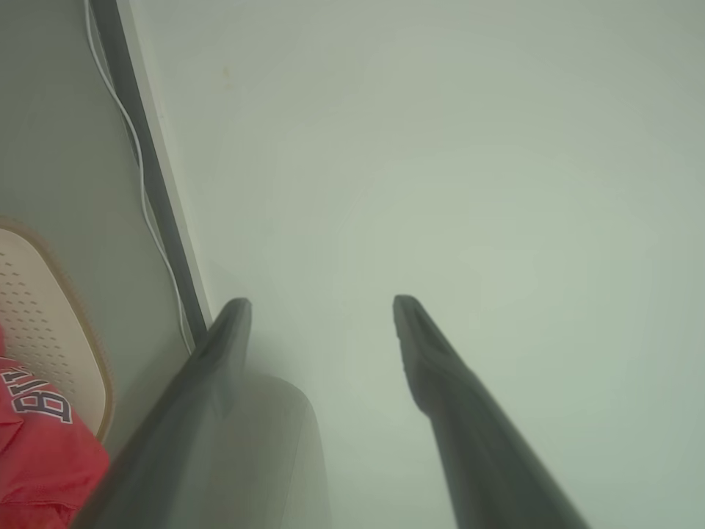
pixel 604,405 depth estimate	32 inches
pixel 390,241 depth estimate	28 inches
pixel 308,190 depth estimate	27 inches
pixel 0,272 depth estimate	13 inches
